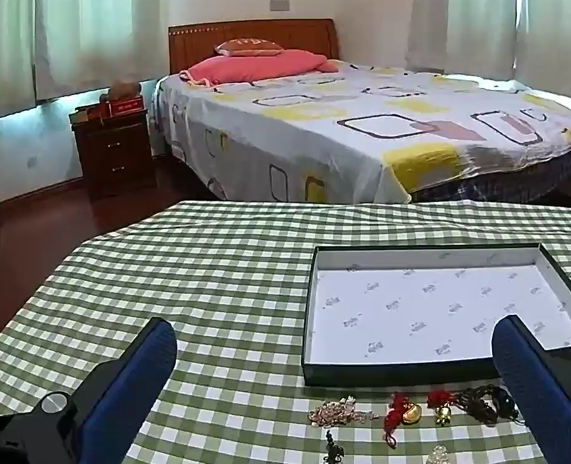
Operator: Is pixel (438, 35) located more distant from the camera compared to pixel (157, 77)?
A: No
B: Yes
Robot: A
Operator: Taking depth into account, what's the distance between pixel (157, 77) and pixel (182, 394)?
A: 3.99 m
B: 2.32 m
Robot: B
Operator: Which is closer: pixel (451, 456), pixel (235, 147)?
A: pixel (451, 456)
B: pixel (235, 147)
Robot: A
